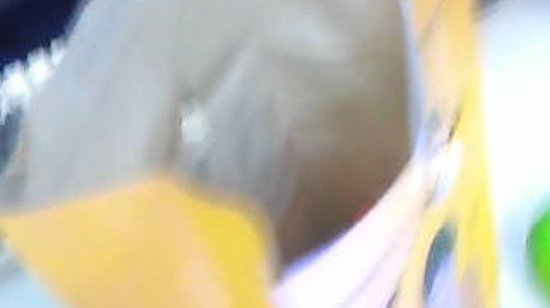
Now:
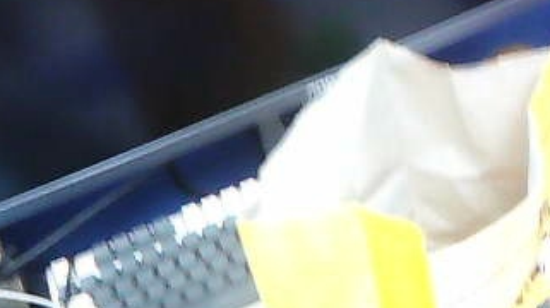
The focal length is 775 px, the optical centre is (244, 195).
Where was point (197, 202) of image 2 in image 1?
[23, 60]
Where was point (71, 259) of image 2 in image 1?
out of view
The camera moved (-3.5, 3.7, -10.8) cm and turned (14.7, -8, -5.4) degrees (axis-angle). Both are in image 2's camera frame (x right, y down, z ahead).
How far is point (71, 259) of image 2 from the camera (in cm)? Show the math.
Match in image 1: out of view, so can't triangulate
Estimated depth ≈ 70.2 cm
